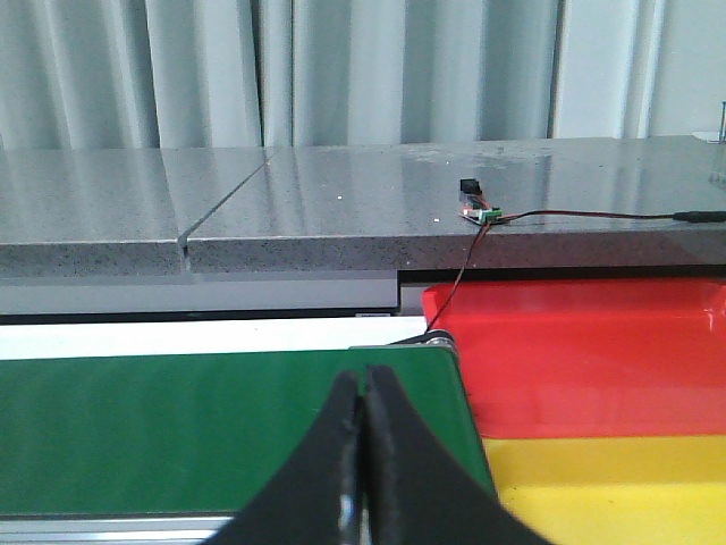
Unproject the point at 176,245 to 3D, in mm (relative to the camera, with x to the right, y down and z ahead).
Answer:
(-188, -14, 577)

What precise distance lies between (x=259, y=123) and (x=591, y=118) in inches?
27.58

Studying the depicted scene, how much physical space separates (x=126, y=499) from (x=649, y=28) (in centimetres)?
121.7

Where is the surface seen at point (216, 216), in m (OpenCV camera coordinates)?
(-0.169, -0.051, 0.660)

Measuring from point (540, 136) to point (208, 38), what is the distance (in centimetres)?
72.3

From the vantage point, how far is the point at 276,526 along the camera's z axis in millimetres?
64

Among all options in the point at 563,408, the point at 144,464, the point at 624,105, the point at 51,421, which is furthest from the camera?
the point at 624,105

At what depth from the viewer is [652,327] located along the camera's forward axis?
0.567 m

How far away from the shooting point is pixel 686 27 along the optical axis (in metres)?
1.104

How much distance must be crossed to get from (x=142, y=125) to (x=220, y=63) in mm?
222

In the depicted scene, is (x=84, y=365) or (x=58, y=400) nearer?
(x=58, y=400)

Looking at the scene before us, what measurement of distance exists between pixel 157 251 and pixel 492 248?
13.54 inches

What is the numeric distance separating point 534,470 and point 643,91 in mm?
1027

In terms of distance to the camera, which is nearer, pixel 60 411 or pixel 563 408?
pixel 60 411

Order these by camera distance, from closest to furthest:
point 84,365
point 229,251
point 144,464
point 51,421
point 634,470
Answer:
point 144,464 → point 51,421 → point 634,470 → point 84,365 → point 229,251

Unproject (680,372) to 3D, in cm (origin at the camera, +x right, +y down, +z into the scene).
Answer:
(27.8, 9.8, 48.9)

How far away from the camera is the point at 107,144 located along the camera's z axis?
1248 millimetres

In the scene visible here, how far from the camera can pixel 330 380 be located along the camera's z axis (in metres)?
0.363

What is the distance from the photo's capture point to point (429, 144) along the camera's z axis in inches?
45.81

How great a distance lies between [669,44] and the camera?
1117 millimetres

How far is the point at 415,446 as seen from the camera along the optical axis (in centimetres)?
8.2

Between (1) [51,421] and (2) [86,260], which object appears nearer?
(1) [51,421]

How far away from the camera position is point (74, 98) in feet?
3.917
